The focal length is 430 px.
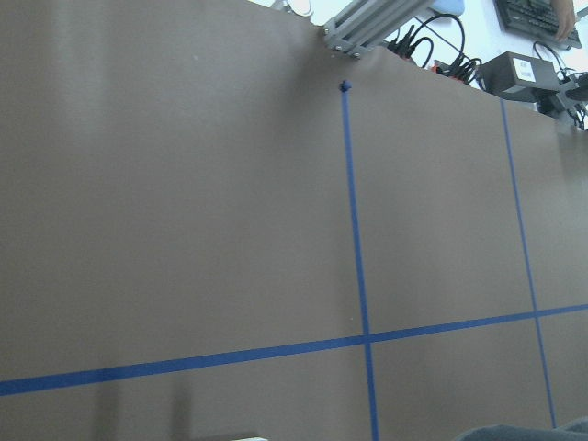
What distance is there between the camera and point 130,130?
40.1 cm

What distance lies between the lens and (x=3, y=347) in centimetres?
30.7

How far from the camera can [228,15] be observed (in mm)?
503

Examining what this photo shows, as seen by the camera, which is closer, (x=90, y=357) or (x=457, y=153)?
(x=90, y=357)

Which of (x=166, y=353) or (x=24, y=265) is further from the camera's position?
(x=166, y=353)

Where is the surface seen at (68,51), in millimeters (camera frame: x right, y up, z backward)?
(-204, 155, -385)

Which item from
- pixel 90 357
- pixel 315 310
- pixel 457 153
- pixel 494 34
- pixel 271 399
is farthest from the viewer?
pixel 494 34

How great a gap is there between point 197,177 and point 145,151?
5.4cm

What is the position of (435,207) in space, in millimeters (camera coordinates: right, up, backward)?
(215, 24, -649)

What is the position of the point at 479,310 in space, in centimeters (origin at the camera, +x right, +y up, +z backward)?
(28.1, -13.3, -65.0)

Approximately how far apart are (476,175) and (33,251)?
0.665 m

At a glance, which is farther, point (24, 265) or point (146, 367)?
point (146, 367)

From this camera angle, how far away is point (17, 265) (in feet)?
1.064

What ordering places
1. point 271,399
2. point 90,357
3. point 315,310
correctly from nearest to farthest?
point 90,357
point 271,399
point 315,310

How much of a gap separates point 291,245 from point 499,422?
0.419m

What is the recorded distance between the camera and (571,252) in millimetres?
882

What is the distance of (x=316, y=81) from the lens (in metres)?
0.562

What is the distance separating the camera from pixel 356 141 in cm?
57.9

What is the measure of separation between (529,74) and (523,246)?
41.3 cm

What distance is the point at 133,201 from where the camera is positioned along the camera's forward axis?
0.387m

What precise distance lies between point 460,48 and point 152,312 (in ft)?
3.133

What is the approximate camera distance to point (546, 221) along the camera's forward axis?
849 millimetres

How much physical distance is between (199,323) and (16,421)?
153mm
